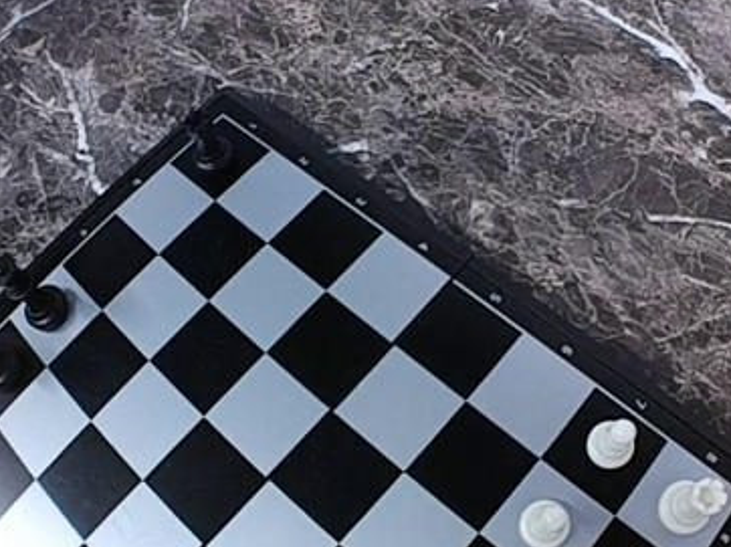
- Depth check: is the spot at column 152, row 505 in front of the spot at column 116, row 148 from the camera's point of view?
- Yes
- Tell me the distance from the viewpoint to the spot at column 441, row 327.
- 24.0 cm
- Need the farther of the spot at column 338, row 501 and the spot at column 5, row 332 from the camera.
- The spot at column 5, row 332
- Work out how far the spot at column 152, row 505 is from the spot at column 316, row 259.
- 10.7 cm
